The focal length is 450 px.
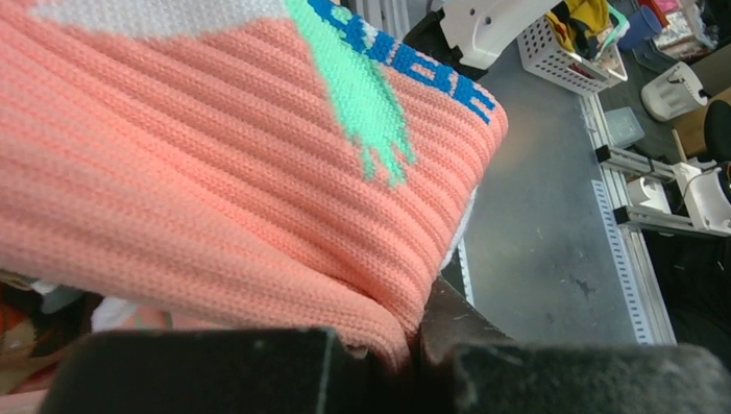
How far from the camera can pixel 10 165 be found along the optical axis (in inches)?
2.65

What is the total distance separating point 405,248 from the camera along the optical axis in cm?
8.7

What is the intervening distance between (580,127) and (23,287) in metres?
0.849

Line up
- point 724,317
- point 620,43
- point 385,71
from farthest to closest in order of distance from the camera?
point 620,43 → point 724,317 → point 385,71

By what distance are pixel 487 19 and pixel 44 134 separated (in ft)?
1.360

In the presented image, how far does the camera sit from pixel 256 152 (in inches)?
3.30

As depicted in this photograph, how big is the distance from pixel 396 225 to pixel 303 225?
0.017 meters

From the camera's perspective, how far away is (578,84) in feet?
2.743

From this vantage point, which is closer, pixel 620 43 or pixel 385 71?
pixel 385 71

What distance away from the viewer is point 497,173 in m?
0.647

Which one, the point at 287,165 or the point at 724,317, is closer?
the point at 287,165

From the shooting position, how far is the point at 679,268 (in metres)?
0.992

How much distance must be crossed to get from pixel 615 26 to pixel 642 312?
20.49 inches

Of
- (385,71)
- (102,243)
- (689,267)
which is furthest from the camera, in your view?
(689,267)

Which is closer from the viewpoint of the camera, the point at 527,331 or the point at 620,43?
the point at 527,331

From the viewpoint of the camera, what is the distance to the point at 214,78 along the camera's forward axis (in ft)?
0.270

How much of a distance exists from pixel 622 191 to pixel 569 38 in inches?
12.03

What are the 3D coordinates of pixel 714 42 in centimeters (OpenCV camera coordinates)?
(296.3, -139.8, 352.5)

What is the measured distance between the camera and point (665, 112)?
324.8cm

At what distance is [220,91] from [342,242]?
0.035 m

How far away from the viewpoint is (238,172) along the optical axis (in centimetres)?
8.3

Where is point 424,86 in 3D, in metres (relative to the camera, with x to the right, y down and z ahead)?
(0.013, -0.026, 0.095)

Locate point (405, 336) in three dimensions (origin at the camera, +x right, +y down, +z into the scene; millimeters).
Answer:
(7, 24, 84)
